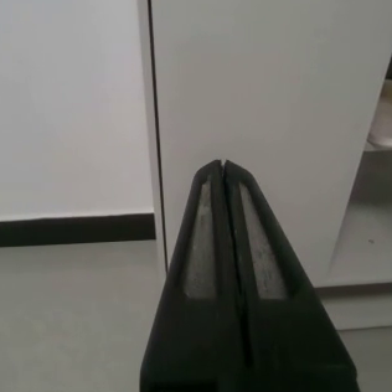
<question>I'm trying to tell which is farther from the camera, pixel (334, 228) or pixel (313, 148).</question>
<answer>pixel (334, 228)</answer>
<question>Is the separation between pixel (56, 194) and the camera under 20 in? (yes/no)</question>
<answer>No.</answer>
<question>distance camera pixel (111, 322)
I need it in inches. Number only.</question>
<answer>27.0</answer>
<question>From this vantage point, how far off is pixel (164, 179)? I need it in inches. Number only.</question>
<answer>17.0</answer>
